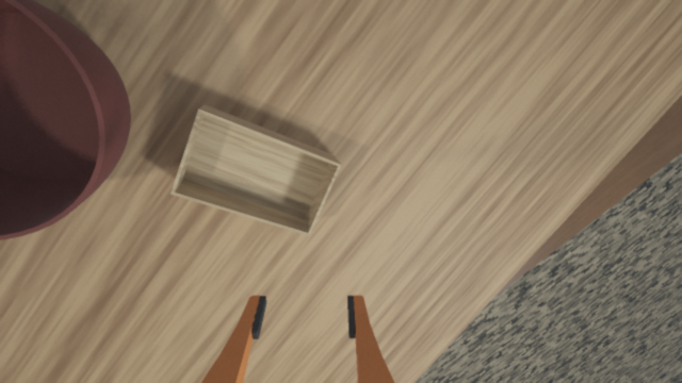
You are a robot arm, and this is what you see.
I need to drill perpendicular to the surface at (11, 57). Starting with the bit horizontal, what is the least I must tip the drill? around 90°
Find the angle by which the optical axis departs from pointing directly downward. around 24°
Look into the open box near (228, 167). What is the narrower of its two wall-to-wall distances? around 1.9 inches
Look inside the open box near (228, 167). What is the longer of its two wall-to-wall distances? around 3.2 inches
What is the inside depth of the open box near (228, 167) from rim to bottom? around 0.8 inches
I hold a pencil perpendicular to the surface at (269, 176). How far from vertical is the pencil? around 0°
